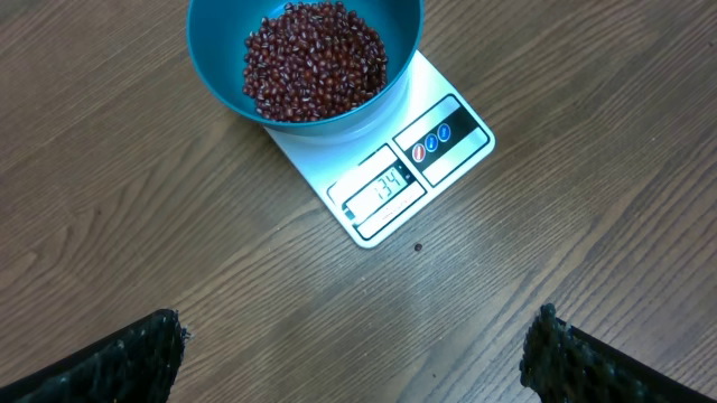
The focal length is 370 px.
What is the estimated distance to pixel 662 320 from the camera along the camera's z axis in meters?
0.29

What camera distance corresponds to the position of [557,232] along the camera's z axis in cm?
31.0

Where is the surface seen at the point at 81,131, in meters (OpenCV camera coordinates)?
(-0.276, -0.071, 0.357)

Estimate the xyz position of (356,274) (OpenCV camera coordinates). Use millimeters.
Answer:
(-3, 62, 312)

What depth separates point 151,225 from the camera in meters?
0.33

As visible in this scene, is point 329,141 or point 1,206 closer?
point 329,141

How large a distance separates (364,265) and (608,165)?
0.23 m

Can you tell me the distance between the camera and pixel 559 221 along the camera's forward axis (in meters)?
0.31

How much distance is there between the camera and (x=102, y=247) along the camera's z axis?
331mm

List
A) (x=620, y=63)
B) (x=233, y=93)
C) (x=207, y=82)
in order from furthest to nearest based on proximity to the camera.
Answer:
(x=620, y=63), (x=233, y=93), (x=207, y=82)

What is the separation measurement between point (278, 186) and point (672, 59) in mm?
384

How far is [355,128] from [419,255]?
4.74 inches

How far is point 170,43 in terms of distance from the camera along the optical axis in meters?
0.37

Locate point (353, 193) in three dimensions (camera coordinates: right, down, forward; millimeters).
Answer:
(-6, -8, 308)

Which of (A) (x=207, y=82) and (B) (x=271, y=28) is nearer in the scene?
(A) (x=207, y=82)

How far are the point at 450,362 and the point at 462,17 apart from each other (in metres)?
0.32

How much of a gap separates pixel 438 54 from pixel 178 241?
0.30m

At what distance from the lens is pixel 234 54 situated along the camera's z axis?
298 mm

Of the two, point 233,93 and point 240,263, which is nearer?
point 233,93

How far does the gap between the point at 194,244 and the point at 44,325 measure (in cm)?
14.9

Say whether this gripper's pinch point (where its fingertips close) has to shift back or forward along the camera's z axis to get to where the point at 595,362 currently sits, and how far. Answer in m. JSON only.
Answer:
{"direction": "back", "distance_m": 0.025}

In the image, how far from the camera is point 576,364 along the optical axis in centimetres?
7.6

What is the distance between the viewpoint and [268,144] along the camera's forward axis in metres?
0.34

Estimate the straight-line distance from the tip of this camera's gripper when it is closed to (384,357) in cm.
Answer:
22.4

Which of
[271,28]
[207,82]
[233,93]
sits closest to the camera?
[207,82]

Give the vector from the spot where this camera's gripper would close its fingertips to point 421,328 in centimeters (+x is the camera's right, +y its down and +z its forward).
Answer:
(5.2, 7.0, 20.5)

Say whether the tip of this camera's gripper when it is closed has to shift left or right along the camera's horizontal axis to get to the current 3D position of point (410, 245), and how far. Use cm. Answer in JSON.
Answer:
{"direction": "right", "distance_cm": 4.5}
